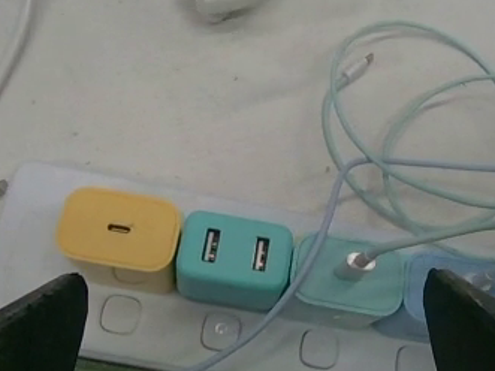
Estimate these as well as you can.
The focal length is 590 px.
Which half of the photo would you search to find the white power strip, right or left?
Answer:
Right
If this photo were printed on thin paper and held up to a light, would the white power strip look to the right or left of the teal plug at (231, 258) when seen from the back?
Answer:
Left
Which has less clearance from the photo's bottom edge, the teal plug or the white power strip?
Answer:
The white power strip
